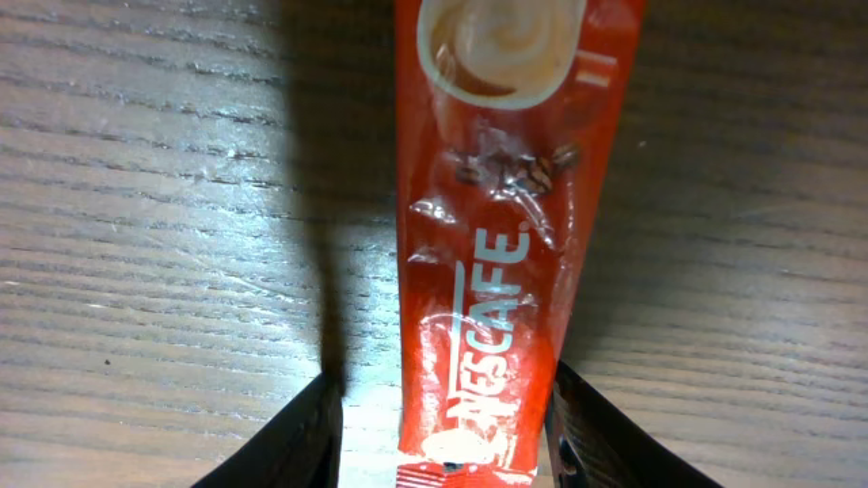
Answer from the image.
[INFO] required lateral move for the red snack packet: Right
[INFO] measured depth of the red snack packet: 5.2 cm
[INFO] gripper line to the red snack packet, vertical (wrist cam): 6.8 cm up
